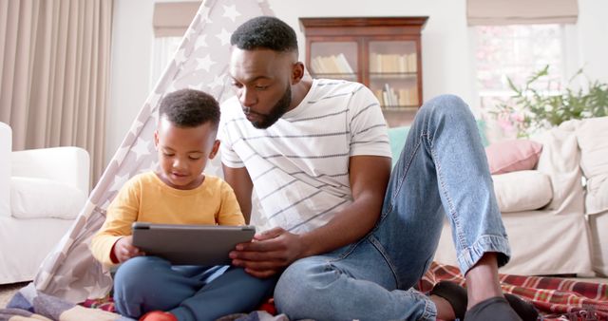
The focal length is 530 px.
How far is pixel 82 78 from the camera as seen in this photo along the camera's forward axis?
12.2 ft

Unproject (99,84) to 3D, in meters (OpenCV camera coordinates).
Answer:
(-1.51, -0.56, 3.90)

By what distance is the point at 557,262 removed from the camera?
85.7 inches

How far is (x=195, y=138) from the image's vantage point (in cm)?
105

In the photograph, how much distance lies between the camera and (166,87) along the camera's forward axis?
146 centimetres

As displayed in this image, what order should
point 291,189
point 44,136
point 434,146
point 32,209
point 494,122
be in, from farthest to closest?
1. point 494,122
2. point 44,136
3. point 32,209
4. point 291,189
5. point 434,146

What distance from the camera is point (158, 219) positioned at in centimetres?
105

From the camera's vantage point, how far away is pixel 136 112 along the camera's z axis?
4152 millimetres

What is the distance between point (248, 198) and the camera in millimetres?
1275

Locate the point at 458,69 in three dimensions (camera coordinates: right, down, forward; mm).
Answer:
(1188, -698, 4070)

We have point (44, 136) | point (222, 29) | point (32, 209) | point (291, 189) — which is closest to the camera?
point (291, 189)

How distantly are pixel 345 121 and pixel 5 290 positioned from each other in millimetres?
1361

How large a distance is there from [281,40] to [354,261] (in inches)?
18.9

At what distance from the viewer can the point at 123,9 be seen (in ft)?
13.8

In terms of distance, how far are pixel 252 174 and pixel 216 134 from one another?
0.13m

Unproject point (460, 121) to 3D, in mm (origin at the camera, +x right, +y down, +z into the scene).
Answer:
(269, -68, 910)

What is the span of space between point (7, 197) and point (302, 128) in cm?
123

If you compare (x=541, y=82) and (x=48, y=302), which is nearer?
(x=48, y=302)

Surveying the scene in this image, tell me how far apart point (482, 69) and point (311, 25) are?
1.43 m

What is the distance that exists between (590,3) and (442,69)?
4.04 feet

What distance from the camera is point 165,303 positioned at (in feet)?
3.04

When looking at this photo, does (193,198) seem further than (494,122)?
No

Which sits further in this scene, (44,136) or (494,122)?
(494,122)
